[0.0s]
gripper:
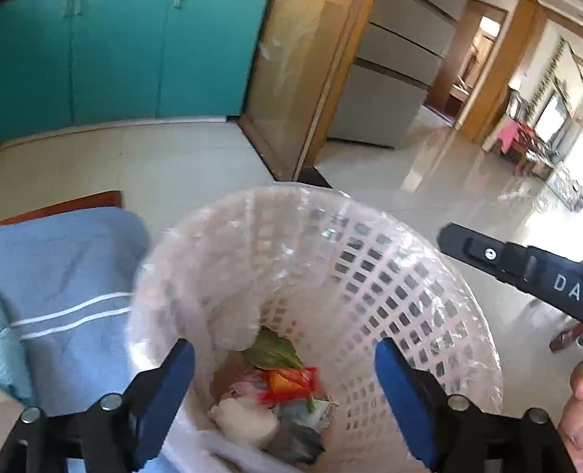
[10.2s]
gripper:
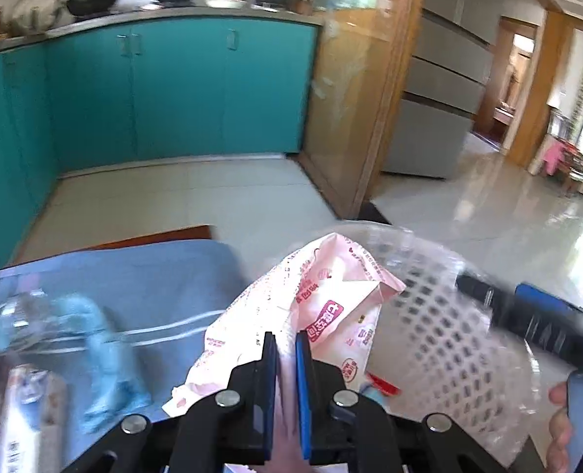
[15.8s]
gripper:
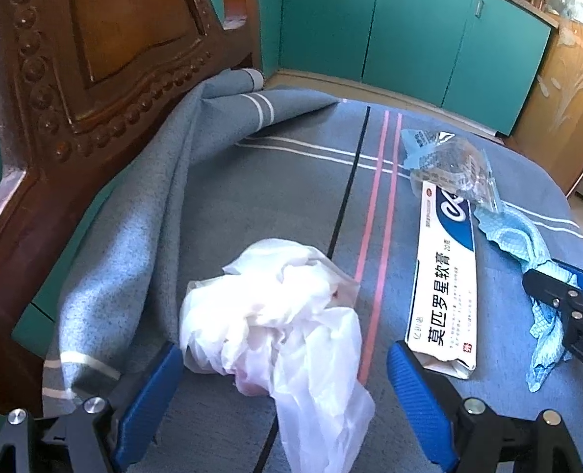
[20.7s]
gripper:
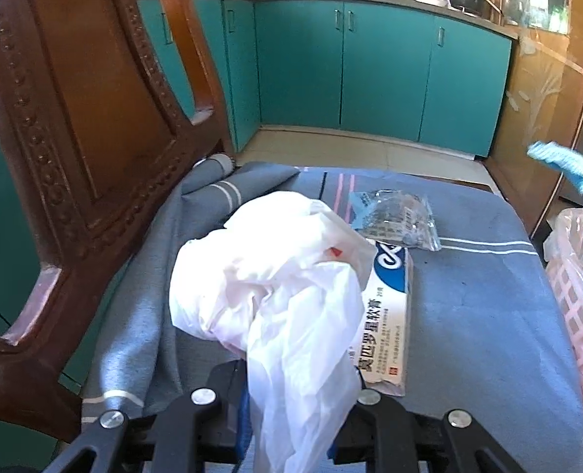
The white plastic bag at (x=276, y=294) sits 9.0 cm from the camera.
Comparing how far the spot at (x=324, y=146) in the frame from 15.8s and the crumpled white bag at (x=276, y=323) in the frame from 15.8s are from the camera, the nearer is the crumpled white bag at (x=276, y=323) in the frame from 15.8s.
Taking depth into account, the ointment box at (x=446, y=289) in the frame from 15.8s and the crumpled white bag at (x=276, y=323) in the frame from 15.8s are 10.2 cm apart.
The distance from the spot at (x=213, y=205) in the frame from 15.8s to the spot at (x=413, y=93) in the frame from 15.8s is 148.6 cm.
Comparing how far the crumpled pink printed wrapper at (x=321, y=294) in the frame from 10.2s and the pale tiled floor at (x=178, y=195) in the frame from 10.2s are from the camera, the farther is the pale tiled floor.
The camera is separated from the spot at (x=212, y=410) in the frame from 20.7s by 6.8 cm.
